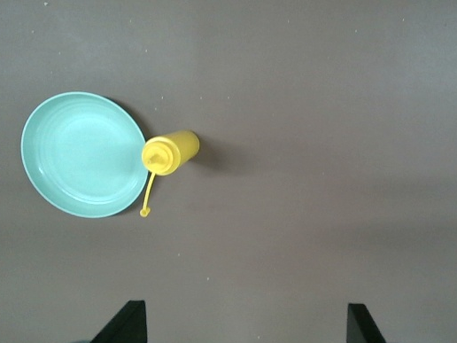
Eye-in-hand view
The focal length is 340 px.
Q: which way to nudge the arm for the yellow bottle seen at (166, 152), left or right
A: left
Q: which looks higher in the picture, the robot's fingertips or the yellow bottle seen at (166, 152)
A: In the picture, the yellow bottle seen at (166, 152) appears higher than the robot's fingertips.
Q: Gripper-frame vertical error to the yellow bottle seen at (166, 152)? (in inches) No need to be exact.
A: The gripper should go 3 inches up.
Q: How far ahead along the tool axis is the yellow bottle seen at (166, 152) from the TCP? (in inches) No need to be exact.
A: About 10 inches along the axis.
